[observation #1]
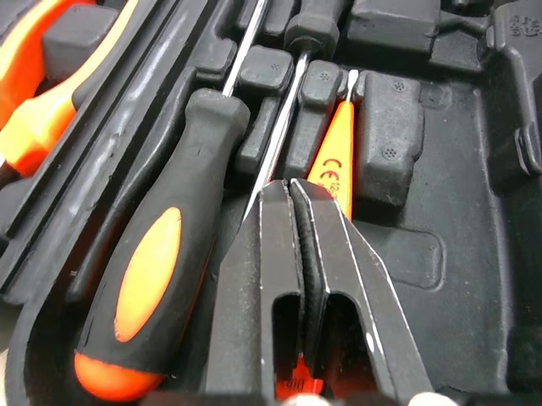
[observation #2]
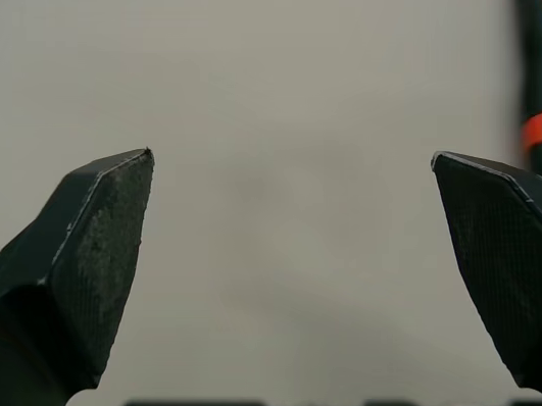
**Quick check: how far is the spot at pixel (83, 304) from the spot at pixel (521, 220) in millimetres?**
Straight line: 71 mm.

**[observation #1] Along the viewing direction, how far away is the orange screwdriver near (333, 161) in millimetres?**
Depth: 107 mm.

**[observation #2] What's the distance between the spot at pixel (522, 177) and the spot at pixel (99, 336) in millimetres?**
Roughly 78 mm in a straight line.

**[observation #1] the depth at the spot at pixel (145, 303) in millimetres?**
Somewhere near 79 mm.

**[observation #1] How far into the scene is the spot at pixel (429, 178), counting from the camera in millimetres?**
Somewhere near 121 mm.

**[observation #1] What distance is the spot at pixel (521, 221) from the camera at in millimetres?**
Around 104 mm.

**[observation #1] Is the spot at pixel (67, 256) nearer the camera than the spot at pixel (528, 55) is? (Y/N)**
Y

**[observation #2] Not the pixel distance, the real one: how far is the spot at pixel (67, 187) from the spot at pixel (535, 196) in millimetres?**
Looks like 77 mm.

